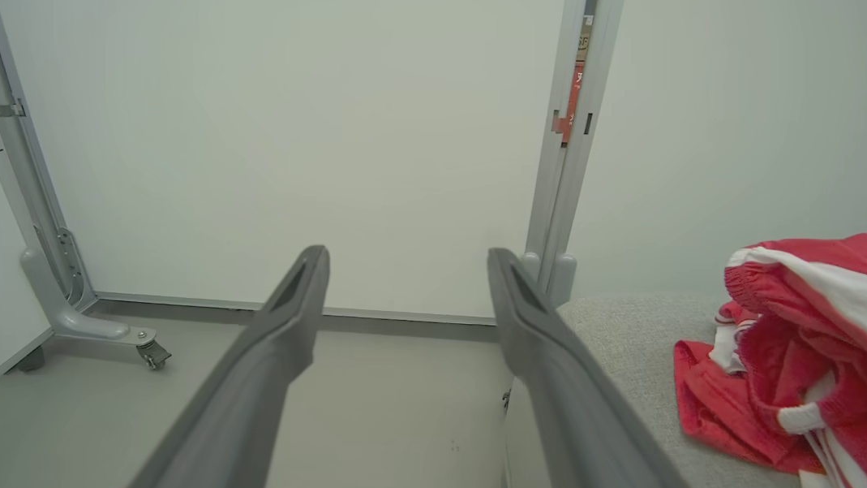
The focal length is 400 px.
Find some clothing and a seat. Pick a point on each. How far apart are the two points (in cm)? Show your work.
Clothing: at (800, 364), depth ~ 25.2 cm
Seat: at (630, 333), depth ~ 38.7 cm
Gap in the image plane ~ 4.0 cm
Depth gap = 38.7 - 25.2 = 13.5 cm
Distance = sqrt(gap in the image plane**2 + depth gap**2) = sqrt(4.0**2 + 13.5**2) = 14.1 cm
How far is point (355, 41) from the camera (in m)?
0.641
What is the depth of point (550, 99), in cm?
65.2
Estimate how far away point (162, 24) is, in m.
0.654
